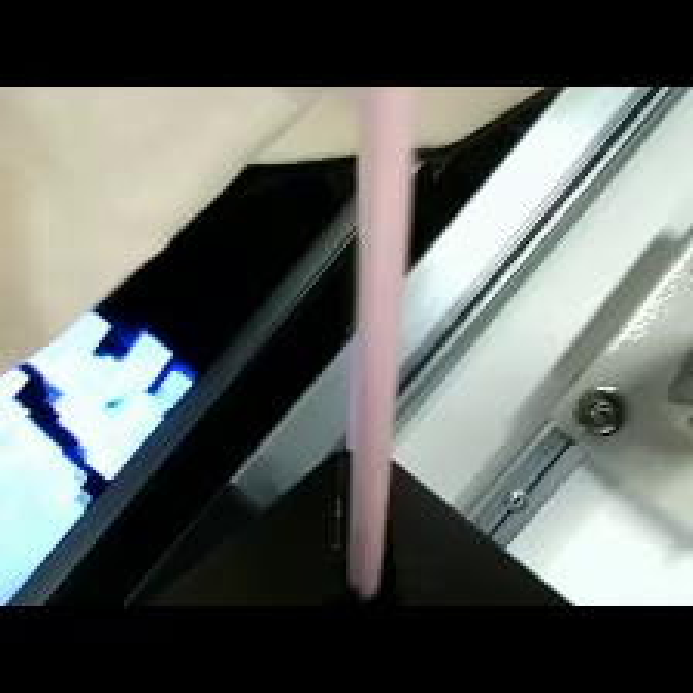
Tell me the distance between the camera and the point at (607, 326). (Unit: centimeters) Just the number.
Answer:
30.0
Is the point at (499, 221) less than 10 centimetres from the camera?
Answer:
No
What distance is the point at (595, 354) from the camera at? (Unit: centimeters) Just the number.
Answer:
29.3
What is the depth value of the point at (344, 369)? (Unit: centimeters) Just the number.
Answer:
31.8
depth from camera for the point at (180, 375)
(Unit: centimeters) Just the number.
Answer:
32.0
